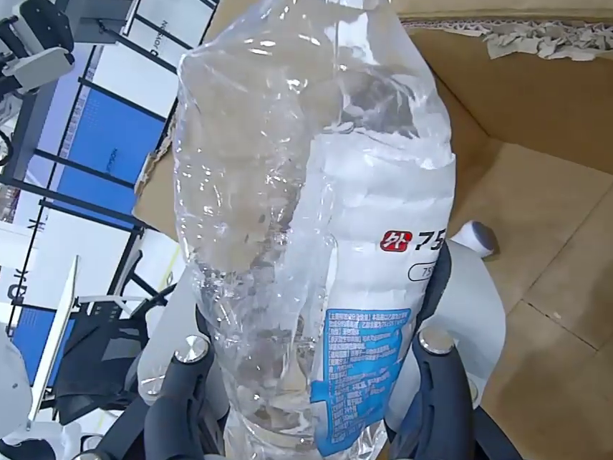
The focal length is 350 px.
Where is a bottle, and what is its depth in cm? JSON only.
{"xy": [316, 161], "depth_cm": 7.8}
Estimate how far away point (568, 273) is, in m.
0.24
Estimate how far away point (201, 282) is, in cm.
9.1
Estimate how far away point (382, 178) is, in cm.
7.7
